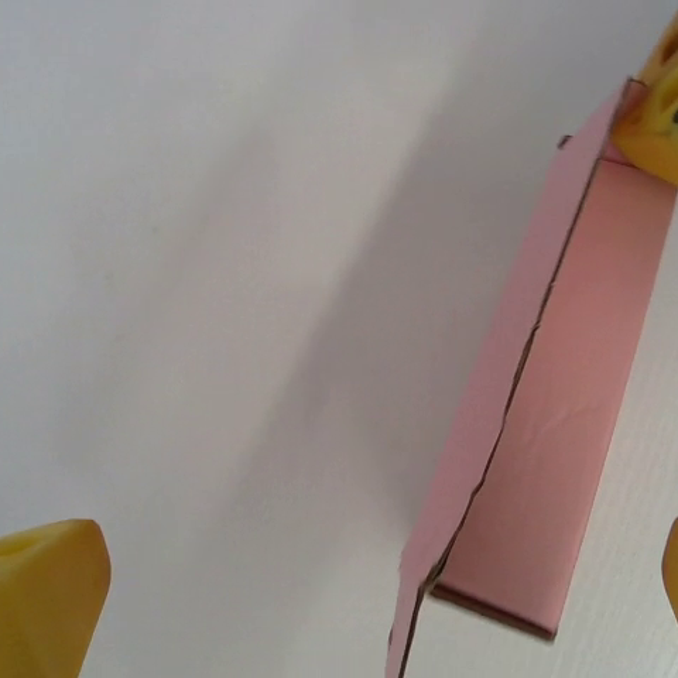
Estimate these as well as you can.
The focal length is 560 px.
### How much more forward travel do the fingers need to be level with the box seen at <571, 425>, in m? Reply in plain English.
About 0.075 m.

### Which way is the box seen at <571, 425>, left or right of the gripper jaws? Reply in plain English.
right

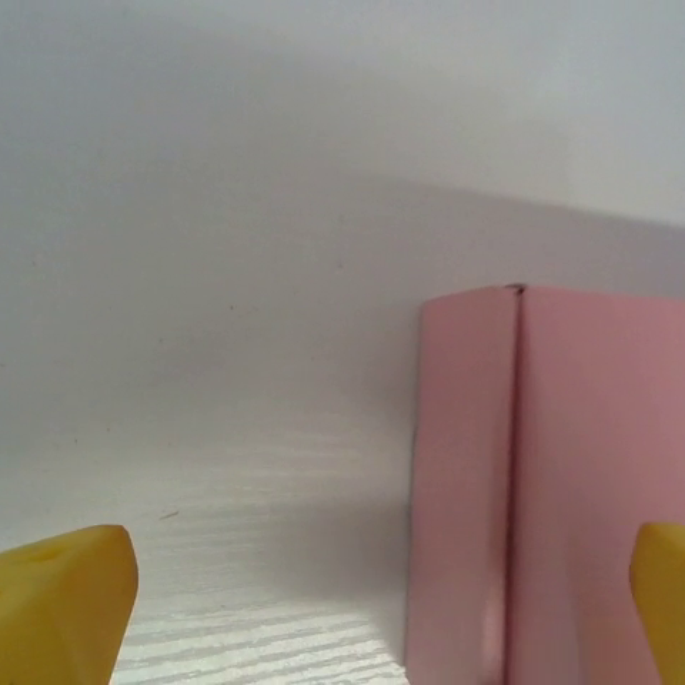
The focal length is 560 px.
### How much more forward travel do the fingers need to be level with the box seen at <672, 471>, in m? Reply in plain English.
About 0.021 m.

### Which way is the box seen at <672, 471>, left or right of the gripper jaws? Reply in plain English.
right

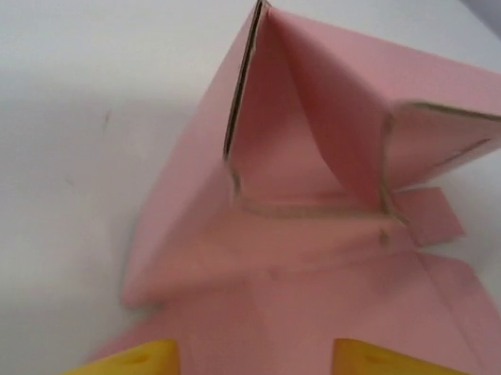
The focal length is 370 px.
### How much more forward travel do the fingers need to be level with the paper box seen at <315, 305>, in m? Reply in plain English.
About 0.055 m.

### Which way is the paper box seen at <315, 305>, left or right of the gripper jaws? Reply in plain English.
right

